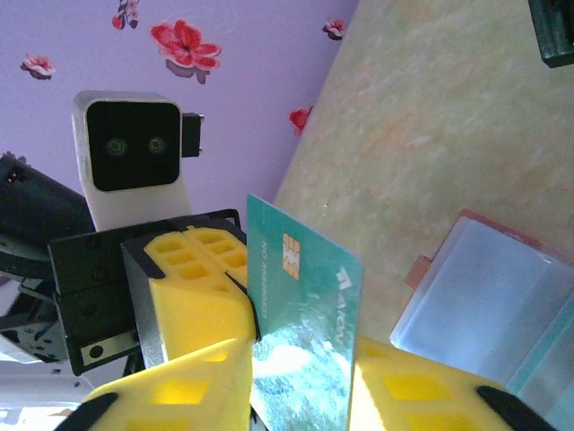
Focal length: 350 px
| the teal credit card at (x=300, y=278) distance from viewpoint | 9 cm. |
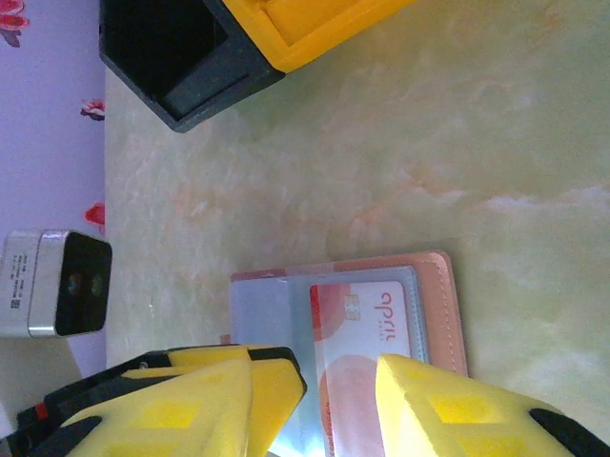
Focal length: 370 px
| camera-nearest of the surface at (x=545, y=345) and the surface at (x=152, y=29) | The surface at (x=545, y=345). |
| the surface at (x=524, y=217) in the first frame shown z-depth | 20 cm. |
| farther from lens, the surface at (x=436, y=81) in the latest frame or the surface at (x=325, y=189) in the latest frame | The surface at (x=325, y=189) in the latest frame. |
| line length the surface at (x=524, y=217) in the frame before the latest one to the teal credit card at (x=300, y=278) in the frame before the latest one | 17 cm. |
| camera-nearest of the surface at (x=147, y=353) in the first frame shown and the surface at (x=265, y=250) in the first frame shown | The surface at (x=265, y=250) in the first frame shown. |
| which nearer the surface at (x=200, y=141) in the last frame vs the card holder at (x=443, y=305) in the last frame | The card holder at (x=443, y=305) in the last frame. |
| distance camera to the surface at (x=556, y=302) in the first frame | 16 cm. |
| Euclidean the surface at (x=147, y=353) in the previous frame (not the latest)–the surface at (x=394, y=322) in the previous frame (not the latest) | 18 cm. |
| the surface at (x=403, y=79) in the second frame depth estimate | 16 cm. |
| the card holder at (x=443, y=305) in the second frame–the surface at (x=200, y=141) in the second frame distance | 23 cm. |
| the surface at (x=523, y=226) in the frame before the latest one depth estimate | 19 cm. |
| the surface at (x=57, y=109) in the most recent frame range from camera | 58 cm. |
